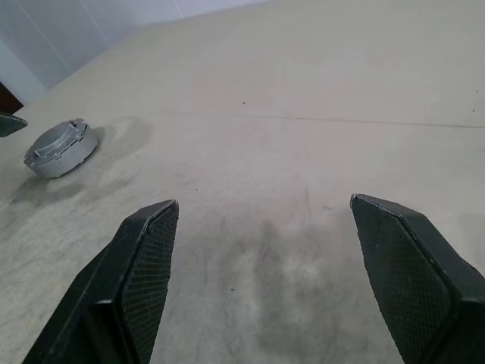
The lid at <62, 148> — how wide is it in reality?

7.8 cm or so.

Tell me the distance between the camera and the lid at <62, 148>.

Maybe 32.4 cm.

